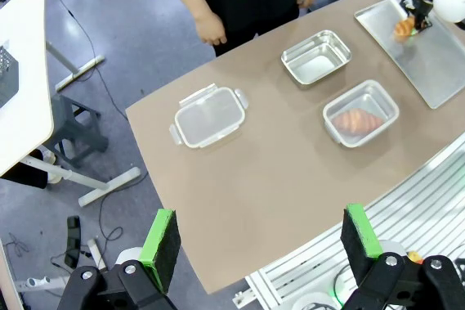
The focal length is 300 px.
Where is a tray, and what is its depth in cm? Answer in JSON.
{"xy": [309, 61], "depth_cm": 87.6}
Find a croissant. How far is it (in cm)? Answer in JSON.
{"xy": [356, 121], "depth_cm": 78.6}
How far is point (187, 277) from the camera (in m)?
1.525
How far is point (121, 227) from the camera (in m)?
1.642
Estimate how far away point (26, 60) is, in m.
1.006
